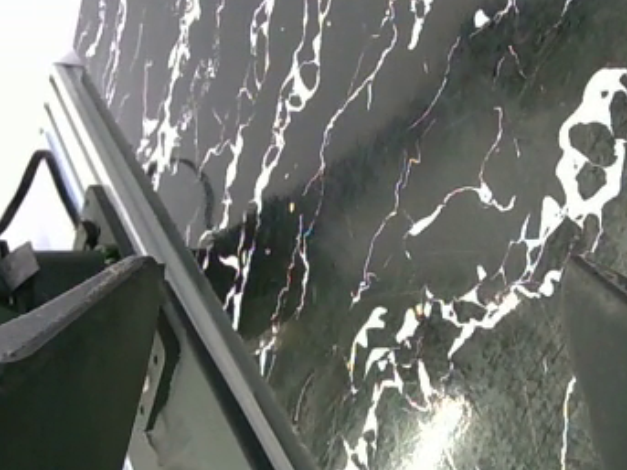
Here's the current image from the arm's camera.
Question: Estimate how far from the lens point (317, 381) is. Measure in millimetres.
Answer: ~311 mm.

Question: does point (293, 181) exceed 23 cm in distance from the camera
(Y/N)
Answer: Y.

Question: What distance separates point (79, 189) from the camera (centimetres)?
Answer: ~62.2 cm.

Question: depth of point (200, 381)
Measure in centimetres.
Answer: ~40.6 cm.

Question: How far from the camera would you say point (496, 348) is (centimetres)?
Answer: ~22.4 cm.

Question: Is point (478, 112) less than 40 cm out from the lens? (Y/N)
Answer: Y.

